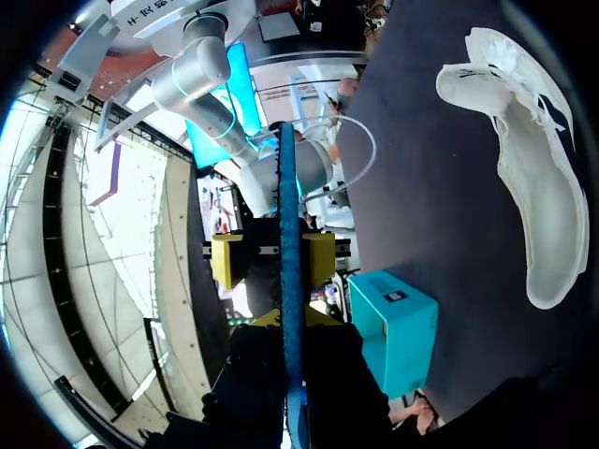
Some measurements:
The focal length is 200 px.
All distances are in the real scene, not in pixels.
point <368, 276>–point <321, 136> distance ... 1.15 meters
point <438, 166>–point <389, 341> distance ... 0.37 meters
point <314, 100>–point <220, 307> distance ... 6.49 meters
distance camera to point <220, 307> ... 6.05 meters
